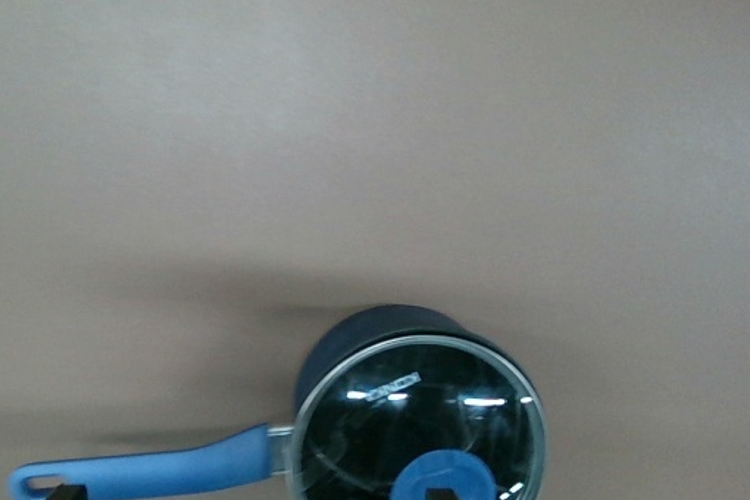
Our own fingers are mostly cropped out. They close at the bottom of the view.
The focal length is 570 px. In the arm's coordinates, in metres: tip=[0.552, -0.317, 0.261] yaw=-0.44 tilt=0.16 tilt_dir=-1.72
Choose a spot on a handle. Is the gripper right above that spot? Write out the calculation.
Handle: pixel (236, 461)
Going straight down, the gripper lands at: (263, 280)
Error right in the image: about -0.021 m
Error up in the image: about -0.099 m
Image right, in the arm's axes = (cos(yaw), sin(yaw)) = (cos(-0.44), sin(-0.44)) = (0.905, -0.426)
Image up, in the arm's axes = (-sin(yaw), cos(yaw)) = (0.426, 0.905)
Move = error right * image right + error up * image up = -0.021 * (0.905, -0.426) + (-0.099) * (0.426, 0.905) = (-0.061, -0.081) m
New position = tip + move = (0.552, -0.317) + (-0.061, -0.081) = (0.491, -0.398) m
Length of the move = sqrt((-0.061)^2 + (-0.081)^2) = 0.101 m
Lined up (within 0.02 m)? 0.101 >= 0.02, so no
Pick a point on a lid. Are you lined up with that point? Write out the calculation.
Lid: pixel (438, 409)
Going straight down, the gripper lands at: (263, 280)
Error right in the image: about 0.105 m
Error up in the image: about -0.059 m
Image right, in the arm's axes = (cos(yaw), sin(yaw)) = (cos(-0.44), sin(-0.44)) = (0.905, -0.426)
Image up, in the arm's axes = (-sin(yaw), cos(yaw)) = (0.426, 0.905)
Move = error right * image right + error up * image up = 0.105 * (0.905, -0.426) + (-0.059) * (0.426, 0.905) = (0.070, -0.098) m
New position = tip + move = (0.552, -0.317) + (0.070, -0.098) = (0.622, -0.415) m
Length of the move = sqrt(0.070^2 + (-0.098)^2) = 0.120 m
Lined up (within 0.02 m)? 0.120 >= 0.02, so no
